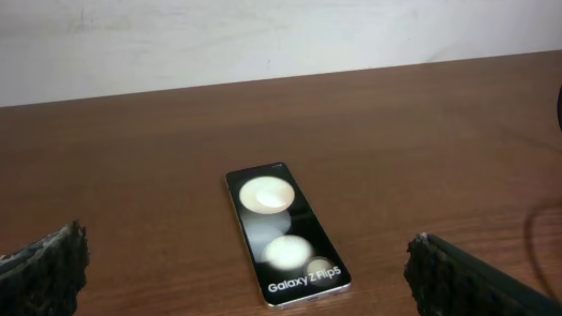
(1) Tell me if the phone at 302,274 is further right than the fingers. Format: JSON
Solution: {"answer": true}
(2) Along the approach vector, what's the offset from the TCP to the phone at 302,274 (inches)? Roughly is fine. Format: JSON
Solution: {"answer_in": 5}
